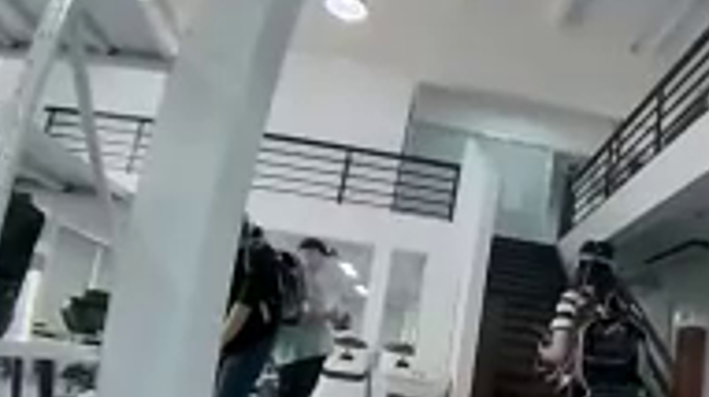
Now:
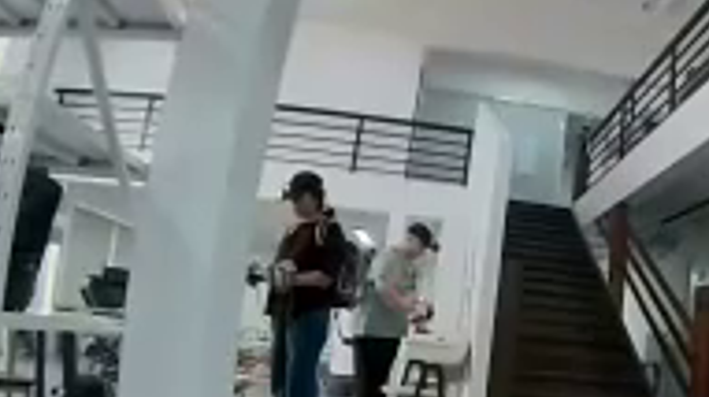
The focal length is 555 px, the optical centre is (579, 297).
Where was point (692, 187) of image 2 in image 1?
[676, 228]
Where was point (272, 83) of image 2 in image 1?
[261, 112]
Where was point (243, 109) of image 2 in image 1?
[230, 137]
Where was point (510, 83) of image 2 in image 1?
[499, 120]
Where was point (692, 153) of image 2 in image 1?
[676, 195]
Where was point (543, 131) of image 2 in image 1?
[530, 169]
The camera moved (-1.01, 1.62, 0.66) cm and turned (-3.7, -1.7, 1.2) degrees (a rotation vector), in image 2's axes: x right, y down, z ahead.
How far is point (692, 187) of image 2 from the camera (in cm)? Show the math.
Match in image 1: (676, 228)
Lens distortion: small
Corrected for the turn = (676, 228) rotated by (3.7, 1.7, -1.2) degrees = (692, 189)
Parallax in y = 189 - 187 = 2 px, too small to triangulate
Depth by eye ≈ 493.7 cm
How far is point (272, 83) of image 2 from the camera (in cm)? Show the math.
Match in image 1: (261, 112)
Lens distortion: too large to triangulate
Depth by eye ≈ 141.0 cm
